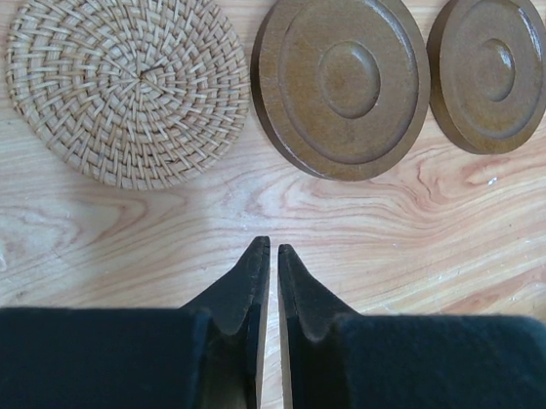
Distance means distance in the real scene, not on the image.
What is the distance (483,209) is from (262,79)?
0.623ft

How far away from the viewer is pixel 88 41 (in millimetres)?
155

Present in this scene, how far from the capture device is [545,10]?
27.4 centimetres

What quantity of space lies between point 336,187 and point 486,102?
0.123 m

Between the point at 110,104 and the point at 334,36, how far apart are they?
0.117 metres

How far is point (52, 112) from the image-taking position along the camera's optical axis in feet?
0.493

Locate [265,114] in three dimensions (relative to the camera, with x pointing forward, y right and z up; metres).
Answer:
(0.186, -0.004, 0.044)

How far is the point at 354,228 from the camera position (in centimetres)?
22.5

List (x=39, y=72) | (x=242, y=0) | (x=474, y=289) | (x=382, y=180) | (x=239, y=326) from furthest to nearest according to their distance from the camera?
1. (x=474, y=289)
2. (x=382, y=180)
3. (x=242, y=0)
4. (x=39, y=72)
5. (x=239, y=326)

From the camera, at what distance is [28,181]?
6.12 inches

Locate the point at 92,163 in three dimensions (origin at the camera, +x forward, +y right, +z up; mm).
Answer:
(159, -76, 17)

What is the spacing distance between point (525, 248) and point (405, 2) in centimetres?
20.7

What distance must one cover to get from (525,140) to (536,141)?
3.4 centimetres

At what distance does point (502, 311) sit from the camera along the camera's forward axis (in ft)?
0.954

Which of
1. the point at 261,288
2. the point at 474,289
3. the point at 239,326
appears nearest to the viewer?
the point at 239,326

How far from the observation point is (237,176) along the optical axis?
19.2cm

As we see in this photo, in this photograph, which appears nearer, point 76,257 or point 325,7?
point 76,257

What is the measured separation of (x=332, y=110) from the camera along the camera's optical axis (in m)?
0.204

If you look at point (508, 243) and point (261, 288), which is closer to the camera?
point (261, 288)

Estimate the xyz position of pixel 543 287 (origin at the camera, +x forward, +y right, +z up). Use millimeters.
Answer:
(309, 222, -68)

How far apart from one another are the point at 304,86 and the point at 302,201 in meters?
0.061

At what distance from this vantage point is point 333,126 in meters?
0.203

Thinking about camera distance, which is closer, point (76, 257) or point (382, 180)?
point (76, 257)
